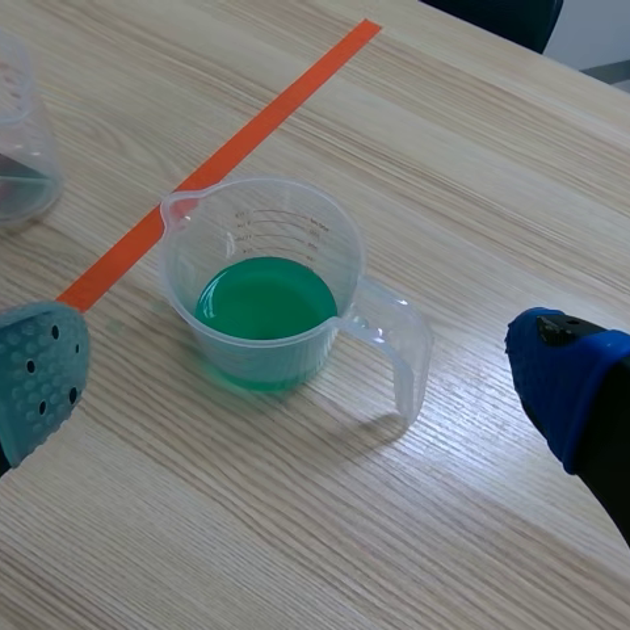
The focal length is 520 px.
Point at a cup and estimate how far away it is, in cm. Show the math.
Position in the image: (234, 222)
Edge pixels: (274, 389), (316, 191)
Size in the image = √((316 - 274)² + (389 - 191)²) = 202 px
True size ≈ 10.6 cm
Depth = focal length × true size / size in the image = 520 × 10.6 / 202 = 27.3 cm
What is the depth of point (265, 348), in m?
0.218
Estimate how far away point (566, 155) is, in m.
0.415
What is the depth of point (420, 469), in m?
0.278
